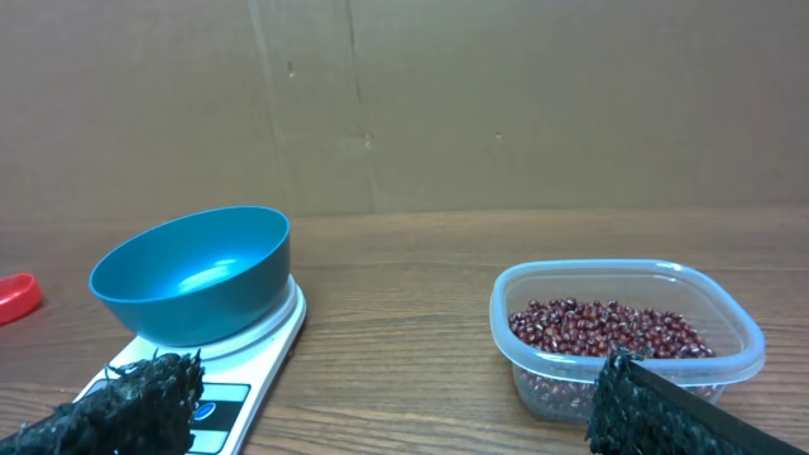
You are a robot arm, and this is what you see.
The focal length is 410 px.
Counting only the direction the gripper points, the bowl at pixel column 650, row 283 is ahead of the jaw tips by twenty centimetres.
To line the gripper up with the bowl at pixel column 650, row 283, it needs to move nineteen centimetres right.
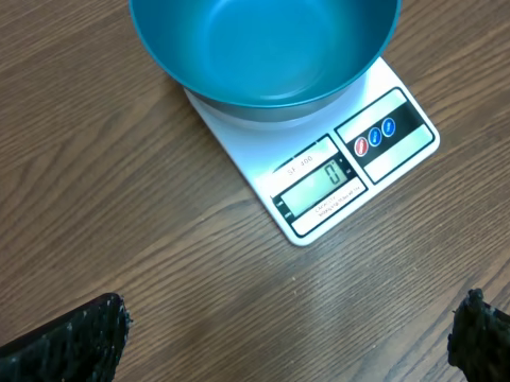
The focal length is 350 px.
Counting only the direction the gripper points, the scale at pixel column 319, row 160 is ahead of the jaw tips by nineteen centimetres.
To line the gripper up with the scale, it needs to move two centimetres right.
